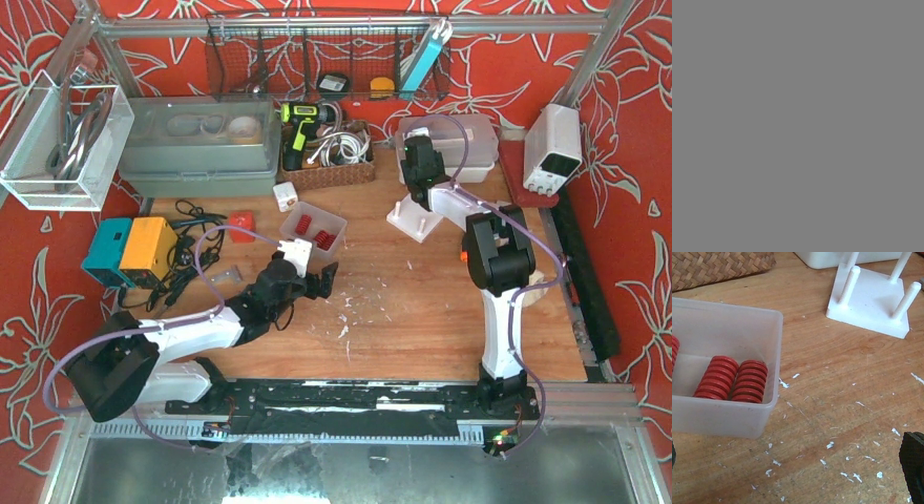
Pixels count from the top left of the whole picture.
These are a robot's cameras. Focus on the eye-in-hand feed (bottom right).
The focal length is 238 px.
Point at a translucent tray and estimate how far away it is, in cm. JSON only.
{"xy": [677, 406], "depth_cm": 16.3}
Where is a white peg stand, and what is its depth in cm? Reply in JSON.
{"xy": [872, 297], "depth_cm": 37.7}
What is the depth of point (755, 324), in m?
0.237
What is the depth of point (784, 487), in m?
0.193
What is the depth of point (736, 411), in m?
0.163
